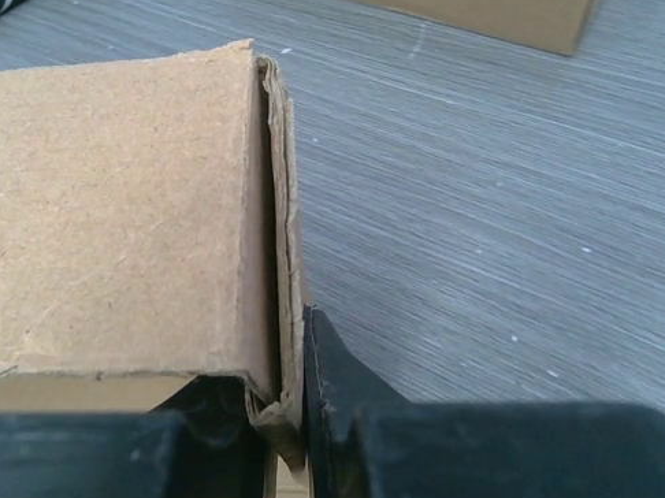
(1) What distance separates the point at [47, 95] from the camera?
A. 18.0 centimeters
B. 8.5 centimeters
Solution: B
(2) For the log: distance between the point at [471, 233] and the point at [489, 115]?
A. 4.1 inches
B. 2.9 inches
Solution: B
